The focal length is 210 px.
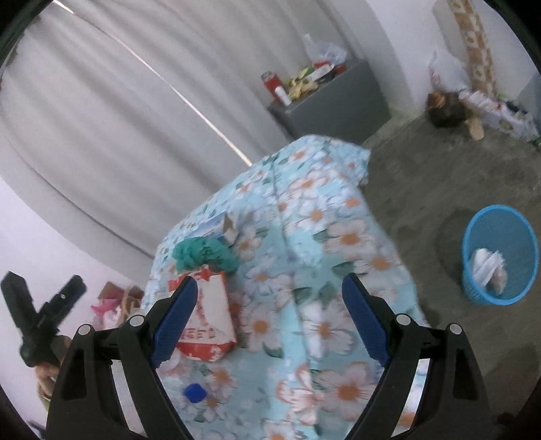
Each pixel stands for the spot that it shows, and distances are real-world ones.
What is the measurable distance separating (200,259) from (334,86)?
0.948 metres

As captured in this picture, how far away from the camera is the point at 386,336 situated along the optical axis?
0.062 m

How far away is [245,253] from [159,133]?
96.0cm

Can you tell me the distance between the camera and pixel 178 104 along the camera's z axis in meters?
0.863

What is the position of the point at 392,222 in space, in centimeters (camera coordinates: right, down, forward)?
(46.6, -0.7, 69.5)

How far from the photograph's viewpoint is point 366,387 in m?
0.136

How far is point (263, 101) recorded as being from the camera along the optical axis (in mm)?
1018

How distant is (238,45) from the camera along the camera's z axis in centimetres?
79.4

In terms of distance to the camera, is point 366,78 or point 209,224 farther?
point 366,78

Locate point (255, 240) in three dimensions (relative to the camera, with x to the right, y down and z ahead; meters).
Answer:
(-0.022, 0.026, 0.335)

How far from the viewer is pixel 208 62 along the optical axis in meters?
0.787

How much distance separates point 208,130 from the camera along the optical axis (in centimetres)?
100.6

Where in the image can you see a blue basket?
(507, 220)

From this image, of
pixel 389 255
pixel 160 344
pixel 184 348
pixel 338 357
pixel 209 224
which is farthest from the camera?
pixel 209 224

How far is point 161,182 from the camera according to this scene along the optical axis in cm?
109.9

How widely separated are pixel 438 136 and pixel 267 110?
926mm

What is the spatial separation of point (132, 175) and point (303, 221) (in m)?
1.132

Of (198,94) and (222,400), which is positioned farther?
(198,94)
